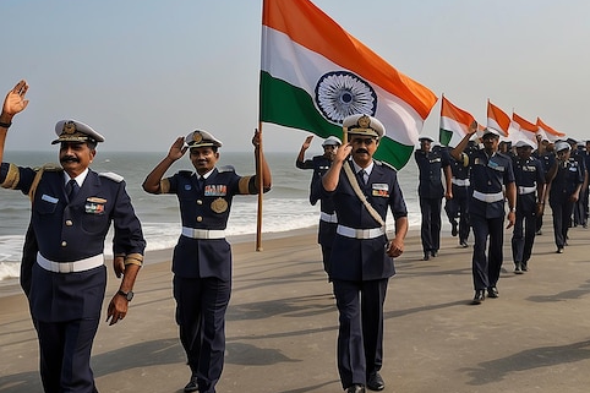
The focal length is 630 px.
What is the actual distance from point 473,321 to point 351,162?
297 centimetres

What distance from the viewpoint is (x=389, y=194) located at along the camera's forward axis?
5145 mm

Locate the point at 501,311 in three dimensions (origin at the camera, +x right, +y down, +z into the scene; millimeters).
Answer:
(2459, 1371, 7504)

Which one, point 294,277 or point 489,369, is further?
point 294,277

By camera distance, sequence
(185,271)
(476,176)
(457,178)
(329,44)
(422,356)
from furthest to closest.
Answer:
(457,178), (476,176), (329,44), (422,356), (185,271)

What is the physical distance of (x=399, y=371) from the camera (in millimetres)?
5444

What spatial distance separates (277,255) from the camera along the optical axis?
1366 cm

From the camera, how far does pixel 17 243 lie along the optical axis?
18471mm

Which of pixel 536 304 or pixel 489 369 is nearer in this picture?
pixel 489 369

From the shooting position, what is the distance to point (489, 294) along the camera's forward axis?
8429mm

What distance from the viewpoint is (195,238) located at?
5008 mm

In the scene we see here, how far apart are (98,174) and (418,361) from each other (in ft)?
10.8

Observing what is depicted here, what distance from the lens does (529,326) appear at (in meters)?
6.81

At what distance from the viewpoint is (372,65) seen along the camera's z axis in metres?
6.97

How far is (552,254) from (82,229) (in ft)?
34.3

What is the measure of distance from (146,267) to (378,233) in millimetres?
9292

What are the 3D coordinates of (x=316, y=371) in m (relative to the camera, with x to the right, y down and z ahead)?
(0.19, 1.52, 5.48)

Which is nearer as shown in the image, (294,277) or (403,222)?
(403,222)

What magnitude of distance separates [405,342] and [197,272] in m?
2.51

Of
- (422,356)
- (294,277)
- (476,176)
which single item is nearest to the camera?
(422,356)

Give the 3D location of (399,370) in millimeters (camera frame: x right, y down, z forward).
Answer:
(908, 1508, 5475)

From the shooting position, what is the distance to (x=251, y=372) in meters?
5.50

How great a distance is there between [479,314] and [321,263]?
4703 mm
